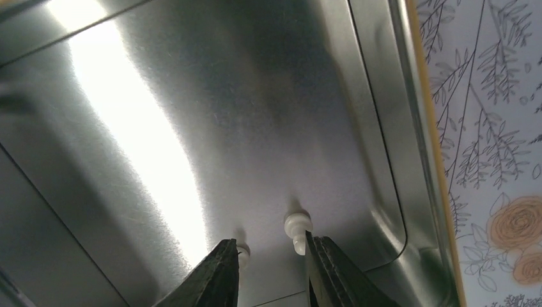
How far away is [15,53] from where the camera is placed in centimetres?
12.3

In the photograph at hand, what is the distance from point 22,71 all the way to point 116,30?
0.162 feet

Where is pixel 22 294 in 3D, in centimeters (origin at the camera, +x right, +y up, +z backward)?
(-15.1, -8.4, -16.5)

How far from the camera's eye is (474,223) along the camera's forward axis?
0.553 ft

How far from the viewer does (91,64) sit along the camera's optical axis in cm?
12.5

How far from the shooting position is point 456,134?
0.484 ft

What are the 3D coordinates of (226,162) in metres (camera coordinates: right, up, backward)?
(-0.024, -0.004, -0.145)

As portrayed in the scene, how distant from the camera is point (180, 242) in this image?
163 mm

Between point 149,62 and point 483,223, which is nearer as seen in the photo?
point 149,62

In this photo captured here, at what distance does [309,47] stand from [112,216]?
0.140 meters

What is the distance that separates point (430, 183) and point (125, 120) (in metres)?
0.166

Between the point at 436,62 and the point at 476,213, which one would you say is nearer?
the point at 436,62

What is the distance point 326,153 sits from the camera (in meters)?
0.146

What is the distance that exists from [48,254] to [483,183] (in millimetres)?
257

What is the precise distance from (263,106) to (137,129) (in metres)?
0.064

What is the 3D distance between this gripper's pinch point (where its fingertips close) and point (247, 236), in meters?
0.071

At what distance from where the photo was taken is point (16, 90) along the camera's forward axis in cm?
12.8

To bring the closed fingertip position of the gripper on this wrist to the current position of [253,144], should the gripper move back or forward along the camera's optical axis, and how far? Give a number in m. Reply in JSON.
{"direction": "forward", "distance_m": 0.047}

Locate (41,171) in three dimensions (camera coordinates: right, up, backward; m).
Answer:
(-0.121, -0.008, -0.143)

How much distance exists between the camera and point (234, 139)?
5.55 inches

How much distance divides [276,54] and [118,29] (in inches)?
2.79

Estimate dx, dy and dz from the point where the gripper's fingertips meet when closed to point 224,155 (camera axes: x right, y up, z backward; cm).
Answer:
(-2.7, 3.4, -4.9)

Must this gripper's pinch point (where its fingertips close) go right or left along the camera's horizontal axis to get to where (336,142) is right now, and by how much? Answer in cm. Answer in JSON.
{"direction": "right", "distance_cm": 3.2}

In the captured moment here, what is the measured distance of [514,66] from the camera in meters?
0.136

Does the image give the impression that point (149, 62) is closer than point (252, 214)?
Yes
